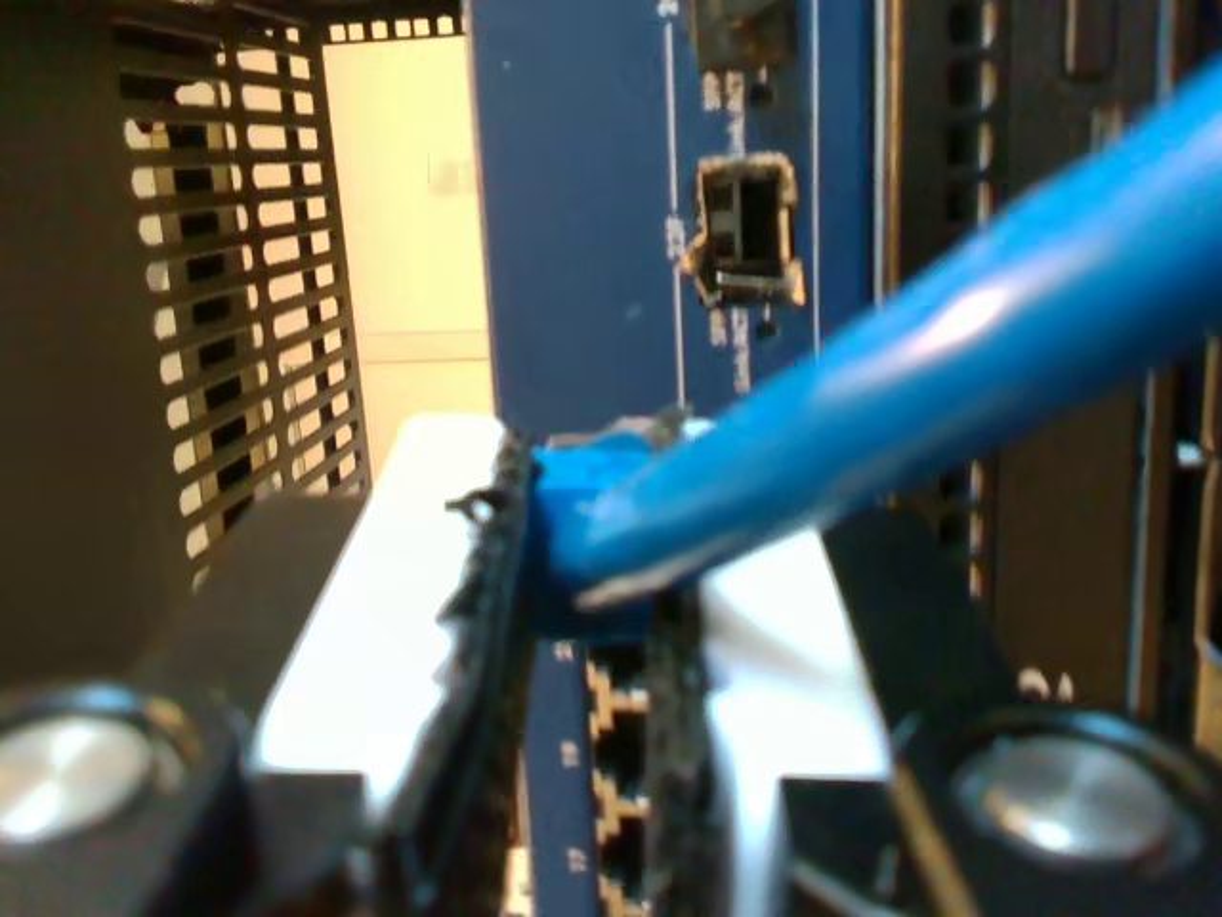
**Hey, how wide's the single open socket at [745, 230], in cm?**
1.0 cm

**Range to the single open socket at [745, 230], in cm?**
12.5 cm

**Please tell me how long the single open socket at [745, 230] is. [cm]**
1.6 cm

